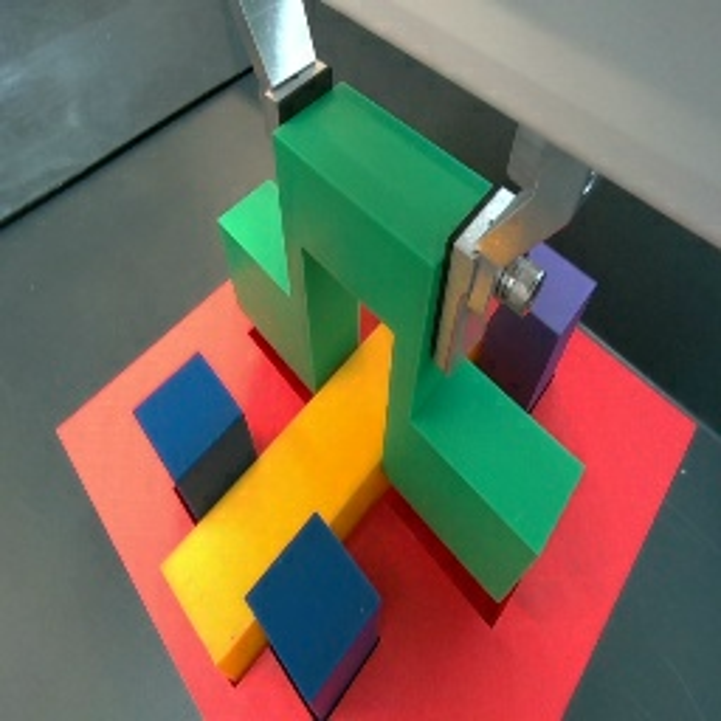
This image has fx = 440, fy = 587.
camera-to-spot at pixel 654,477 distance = 20.6 centimetres
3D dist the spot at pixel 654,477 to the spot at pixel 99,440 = 26.9 centimetres
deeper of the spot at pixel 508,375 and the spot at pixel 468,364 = the spot at pixel 508,375
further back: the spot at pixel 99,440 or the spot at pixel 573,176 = the spot at pixel 99,440
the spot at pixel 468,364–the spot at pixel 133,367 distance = 17.7 centimetres
